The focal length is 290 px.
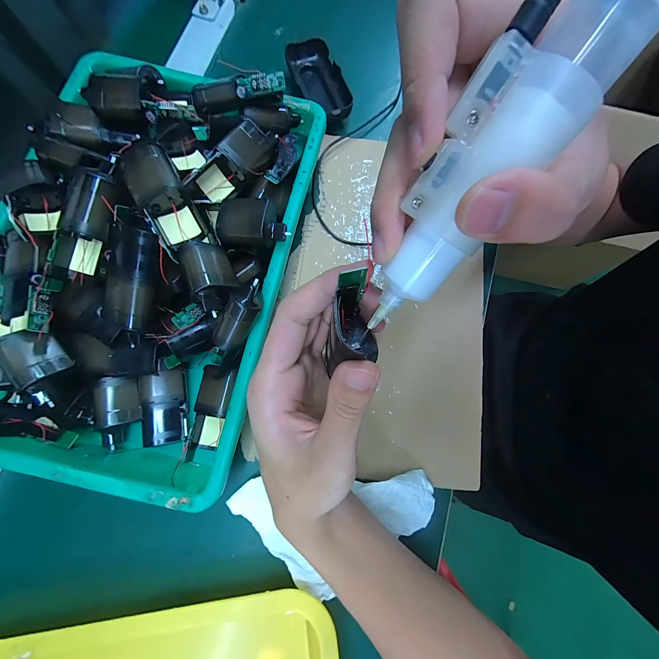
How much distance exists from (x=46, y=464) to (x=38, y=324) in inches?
3.90

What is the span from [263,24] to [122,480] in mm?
550

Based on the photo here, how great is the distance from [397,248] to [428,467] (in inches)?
9.13

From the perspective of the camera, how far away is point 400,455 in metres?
0.271

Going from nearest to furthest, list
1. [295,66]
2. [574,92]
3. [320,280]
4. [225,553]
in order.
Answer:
[574,92]
[320,280]
[225,553]
[295,66]

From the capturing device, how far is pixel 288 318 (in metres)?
0.137

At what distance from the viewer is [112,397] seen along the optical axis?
0.248 m

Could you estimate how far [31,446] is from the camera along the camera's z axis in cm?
22.0

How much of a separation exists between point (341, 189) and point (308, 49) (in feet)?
0.617

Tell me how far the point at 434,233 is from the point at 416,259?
0.011m

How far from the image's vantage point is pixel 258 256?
249mm

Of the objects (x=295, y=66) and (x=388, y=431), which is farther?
(x=295, y=66)

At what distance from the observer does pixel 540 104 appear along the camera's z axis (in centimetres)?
8.4

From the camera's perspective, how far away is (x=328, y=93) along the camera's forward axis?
1.182ft

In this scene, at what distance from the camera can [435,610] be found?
196 mm

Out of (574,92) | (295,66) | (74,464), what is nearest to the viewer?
(574,92)

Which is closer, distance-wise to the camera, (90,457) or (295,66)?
(90,457)

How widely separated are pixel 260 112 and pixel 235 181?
69 millimetres

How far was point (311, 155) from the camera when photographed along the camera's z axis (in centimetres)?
26.9

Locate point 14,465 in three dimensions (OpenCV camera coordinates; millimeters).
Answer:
(-218, 94, 200)

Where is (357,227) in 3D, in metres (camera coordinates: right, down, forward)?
(0.031, -0.112, 0.318)

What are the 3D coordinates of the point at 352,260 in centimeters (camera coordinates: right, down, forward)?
(2.5, -7.4, 31.1)

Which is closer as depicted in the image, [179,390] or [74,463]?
[74,463]
